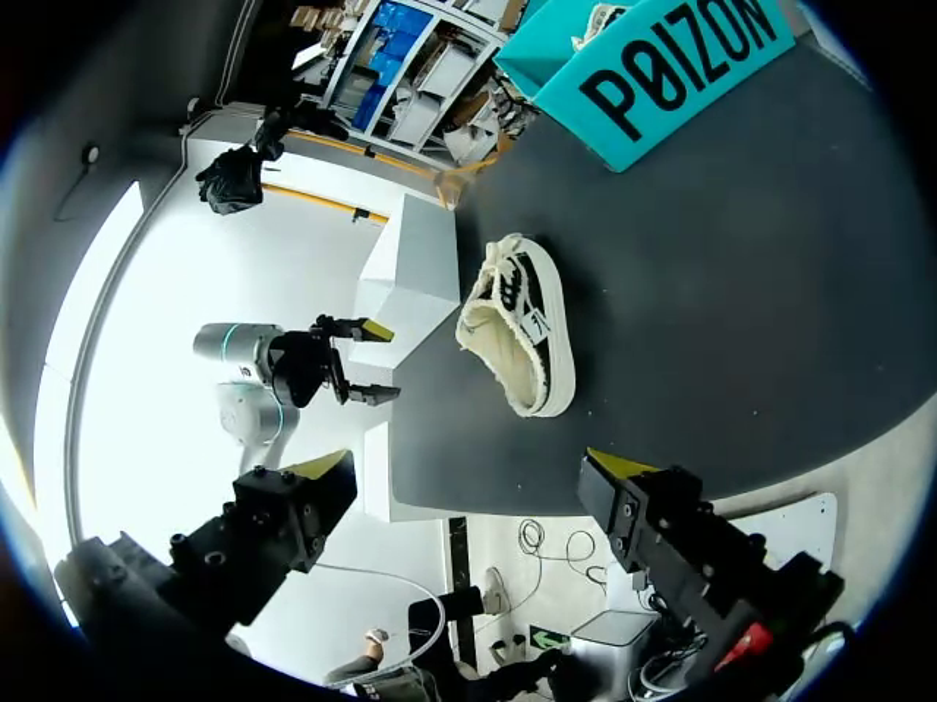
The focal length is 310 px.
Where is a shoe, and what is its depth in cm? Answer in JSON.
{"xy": [519, 335], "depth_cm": 31.7}
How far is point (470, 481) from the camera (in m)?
0.469
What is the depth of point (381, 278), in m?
0.950
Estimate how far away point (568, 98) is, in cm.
22.5
